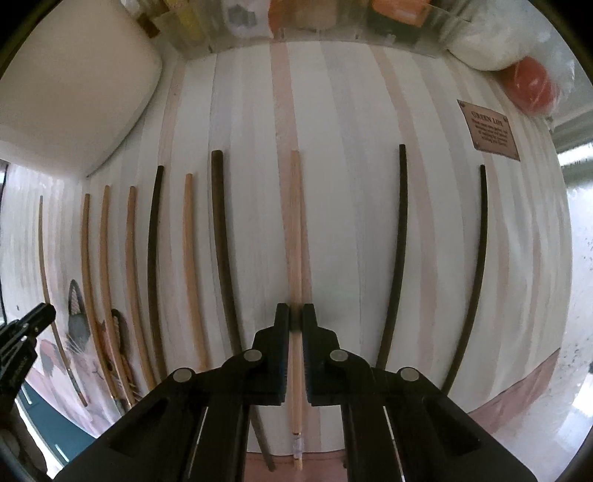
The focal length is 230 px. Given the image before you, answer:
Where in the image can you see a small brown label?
[489,129]

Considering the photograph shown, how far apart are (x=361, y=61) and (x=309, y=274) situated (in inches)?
6.12

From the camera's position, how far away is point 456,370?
0.12 meters

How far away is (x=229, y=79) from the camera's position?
0.395 ft

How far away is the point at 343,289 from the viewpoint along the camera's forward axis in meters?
0.12

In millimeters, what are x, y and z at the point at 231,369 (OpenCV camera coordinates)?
(-23, 40, 67)

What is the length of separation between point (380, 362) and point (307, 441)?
85mm

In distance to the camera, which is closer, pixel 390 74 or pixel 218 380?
pixel 218 380

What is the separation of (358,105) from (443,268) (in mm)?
115

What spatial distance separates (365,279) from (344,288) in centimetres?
1.3

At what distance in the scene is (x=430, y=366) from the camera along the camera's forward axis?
12.3cm

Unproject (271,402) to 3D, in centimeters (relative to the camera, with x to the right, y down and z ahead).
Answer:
(-0.9, 4.8, 6.1)

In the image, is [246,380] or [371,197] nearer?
[246,380]

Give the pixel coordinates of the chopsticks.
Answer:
(193, 267)

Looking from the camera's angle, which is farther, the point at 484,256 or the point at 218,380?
the point at 484,256

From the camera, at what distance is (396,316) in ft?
0.40

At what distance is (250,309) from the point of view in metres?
0.12

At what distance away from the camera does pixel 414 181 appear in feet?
0.39

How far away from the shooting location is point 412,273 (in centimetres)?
12.0
